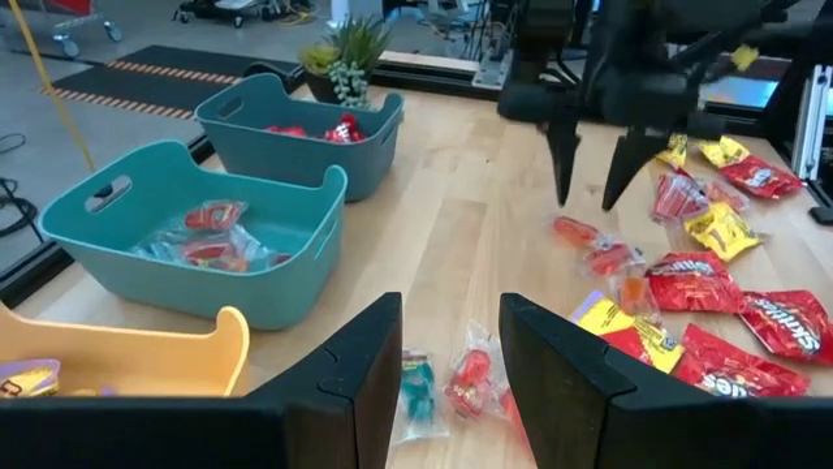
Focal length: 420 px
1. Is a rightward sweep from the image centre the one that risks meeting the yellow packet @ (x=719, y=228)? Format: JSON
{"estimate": "yes"}
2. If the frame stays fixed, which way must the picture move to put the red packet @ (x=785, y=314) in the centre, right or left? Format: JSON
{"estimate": "left"}
